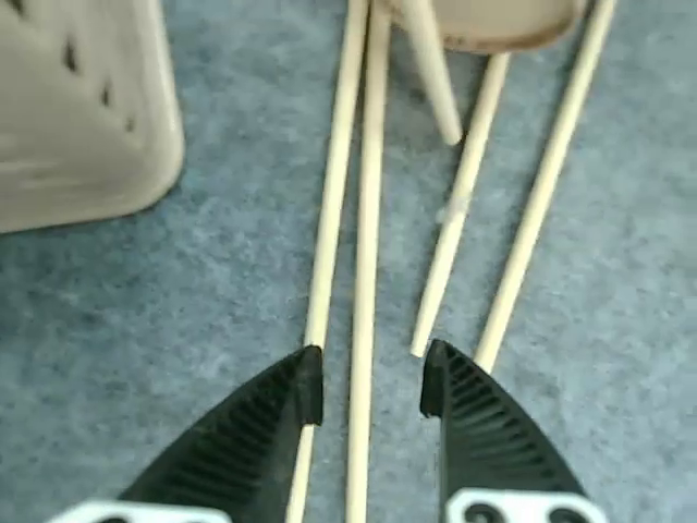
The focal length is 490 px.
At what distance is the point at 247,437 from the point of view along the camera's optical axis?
0.303 ft

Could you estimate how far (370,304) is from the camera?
5.44 inches

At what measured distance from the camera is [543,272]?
0.150m

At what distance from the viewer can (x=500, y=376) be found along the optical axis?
14.7 centimetres

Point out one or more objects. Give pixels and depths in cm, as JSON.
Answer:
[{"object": "loose chopsticks", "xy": [369, 218], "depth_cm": 13.9}]

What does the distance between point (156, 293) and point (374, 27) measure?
0.097 metres

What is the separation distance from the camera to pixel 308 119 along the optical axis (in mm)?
141

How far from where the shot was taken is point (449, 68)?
5.85 inches

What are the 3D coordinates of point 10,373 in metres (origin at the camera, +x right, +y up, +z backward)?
(-0.091, -0.029, -0.127)

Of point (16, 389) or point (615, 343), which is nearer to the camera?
point (16, 389)

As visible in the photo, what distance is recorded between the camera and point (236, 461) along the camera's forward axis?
8.7 centimetres

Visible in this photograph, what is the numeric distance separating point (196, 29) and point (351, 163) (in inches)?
2.22

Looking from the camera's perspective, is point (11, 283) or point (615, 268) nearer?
point (11, 283)

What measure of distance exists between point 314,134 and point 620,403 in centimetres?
12.4

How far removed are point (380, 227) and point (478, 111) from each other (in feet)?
0.149

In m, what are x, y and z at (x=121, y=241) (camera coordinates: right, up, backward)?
(-0.065, 0.006, -0.133)

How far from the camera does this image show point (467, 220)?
0.147 meters
